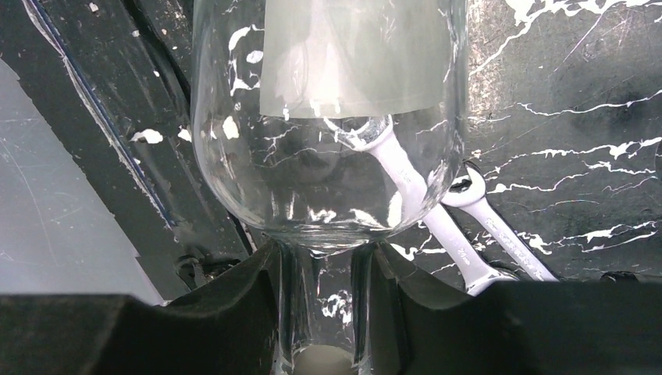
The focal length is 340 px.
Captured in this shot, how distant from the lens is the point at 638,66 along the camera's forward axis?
7.12 inches

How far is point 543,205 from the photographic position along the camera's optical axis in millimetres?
233

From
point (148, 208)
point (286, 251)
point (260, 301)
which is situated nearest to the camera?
point (260, 301)

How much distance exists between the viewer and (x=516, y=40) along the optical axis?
0.184m

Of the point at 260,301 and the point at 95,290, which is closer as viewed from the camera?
the point at 260,301

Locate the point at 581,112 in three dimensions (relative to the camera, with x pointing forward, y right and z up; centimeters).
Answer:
(19.8, 14.7, 4.7)

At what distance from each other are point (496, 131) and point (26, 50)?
0.332m

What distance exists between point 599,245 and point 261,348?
26.4 cm

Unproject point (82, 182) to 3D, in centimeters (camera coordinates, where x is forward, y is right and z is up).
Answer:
(30.1, -22.4, 0.8)

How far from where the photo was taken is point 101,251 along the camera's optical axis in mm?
349

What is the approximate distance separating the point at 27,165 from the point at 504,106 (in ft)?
1.292

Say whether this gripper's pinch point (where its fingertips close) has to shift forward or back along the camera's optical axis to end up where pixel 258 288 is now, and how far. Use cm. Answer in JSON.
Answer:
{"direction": "back", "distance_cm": 6.7}

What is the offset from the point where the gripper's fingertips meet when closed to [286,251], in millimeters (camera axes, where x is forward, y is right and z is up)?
(-28, -14, -3)

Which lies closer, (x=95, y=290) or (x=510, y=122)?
(x=510, y=122)

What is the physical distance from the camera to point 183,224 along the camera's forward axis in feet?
1.013

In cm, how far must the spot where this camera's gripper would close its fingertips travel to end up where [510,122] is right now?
14.1

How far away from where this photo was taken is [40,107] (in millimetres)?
266

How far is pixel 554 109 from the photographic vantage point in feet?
0.655

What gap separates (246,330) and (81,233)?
360 millimetres

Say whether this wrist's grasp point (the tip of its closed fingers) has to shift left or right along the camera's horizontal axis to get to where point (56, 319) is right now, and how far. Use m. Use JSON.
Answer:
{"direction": "left", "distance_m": 0.025}

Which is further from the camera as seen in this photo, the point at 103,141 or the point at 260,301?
the point at 103,141

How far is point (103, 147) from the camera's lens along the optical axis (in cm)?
27.6

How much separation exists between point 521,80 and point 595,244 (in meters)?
0.138

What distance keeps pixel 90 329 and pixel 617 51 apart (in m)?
0.245

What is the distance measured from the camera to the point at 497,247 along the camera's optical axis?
0.258 meters

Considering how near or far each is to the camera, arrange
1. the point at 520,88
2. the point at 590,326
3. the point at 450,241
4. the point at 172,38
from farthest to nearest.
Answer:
the point at 450,241
the point at 172,38
the point at 520,88
the point at 590,326

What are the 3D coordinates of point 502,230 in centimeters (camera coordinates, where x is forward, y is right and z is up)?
(24.5, 12.4, -2.9)
